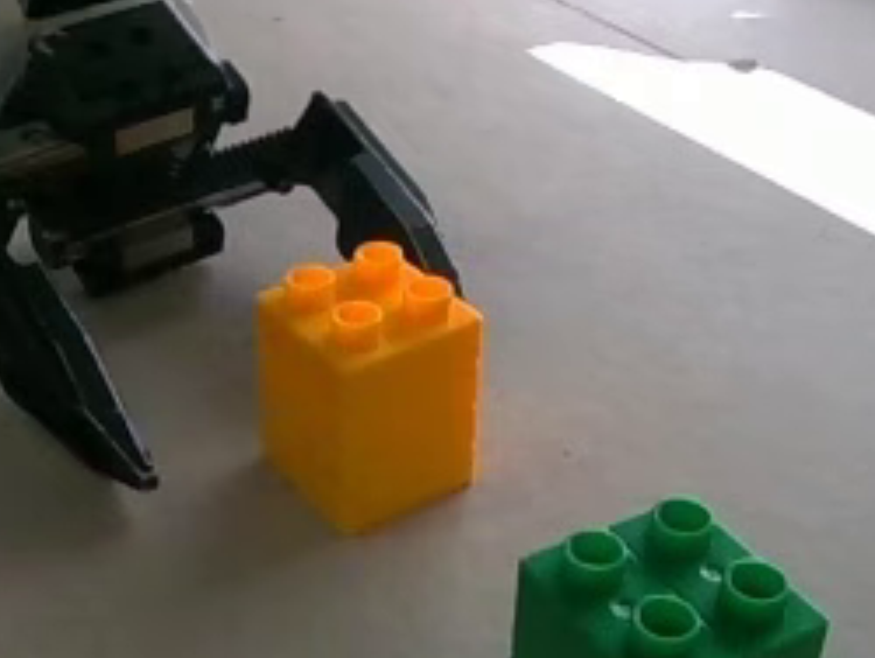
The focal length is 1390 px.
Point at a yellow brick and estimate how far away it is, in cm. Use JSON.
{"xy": [369, 344], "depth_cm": 24.8}
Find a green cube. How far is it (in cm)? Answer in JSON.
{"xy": [663, 642], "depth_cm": 18.1}
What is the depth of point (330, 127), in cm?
32.6
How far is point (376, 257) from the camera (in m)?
0.262
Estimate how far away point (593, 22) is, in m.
0.486
